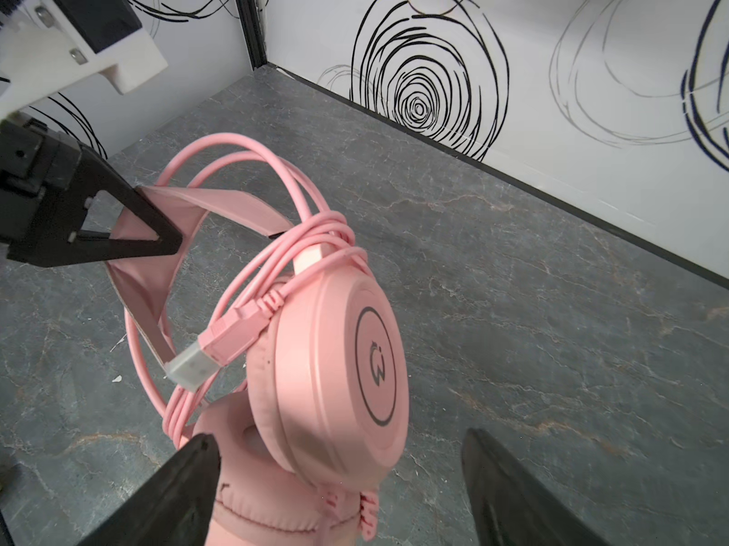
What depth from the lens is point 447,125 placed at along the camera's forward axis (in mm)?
573

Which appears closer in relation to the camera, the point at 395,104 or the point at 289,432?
the point at 289,432

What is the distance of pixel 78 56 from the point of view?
0.485 ft

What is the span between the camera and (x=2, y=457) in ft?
0.950

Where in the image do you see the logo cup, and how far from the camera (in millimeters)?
(338,369), 116 millimeters

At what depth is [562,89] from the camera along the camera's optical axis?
1.455 feet

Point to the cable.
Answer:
(243, 155)

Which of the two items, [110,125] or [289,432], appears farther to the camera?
[110,125]

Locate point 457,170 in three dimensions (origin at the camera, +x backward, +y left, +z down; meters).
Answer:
(-0.529, -0.154, -0.162)

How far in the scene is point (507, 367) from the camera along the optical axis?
0.366m

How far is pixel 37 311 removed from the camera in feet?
1.216

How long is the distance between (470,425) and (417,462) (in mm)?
68

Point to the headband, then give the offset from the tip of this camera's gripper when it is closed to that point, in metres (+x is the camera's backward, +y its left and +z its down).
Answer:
(204, 203), offset (-0.080, 0.087, -0.089)

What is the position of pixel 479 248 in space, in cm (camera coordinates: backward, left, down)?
(-44.9, -16.0, -3.3)

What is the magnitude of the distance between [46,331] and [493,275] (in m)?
0.588

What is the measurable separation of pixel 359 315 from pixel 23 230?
16.2 cm

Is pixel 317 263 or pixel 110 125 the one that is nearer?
pixel 317 263

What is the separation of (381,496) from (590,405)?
0.242m

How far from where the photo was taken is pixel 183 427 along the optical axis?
15.8cm

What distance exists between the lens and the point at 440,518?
292mm

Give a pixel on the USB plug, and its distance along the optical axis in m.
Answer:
(215, 344), 0.118 m
